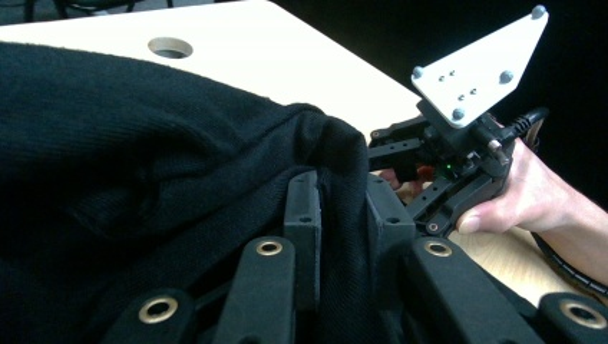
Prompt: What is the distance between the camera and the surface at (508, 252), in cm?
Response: 29.8

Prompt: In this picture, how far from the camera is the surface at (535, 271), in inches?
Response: 11.5

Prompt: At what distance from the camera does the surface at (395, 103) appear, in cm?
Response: 42.7

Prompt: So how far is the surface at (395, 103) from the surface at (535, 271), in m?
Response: 0.250

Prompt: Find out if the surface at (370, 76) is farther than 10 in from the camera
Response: yes

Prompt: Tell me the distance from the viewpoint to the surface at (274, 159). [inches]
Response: 4.3

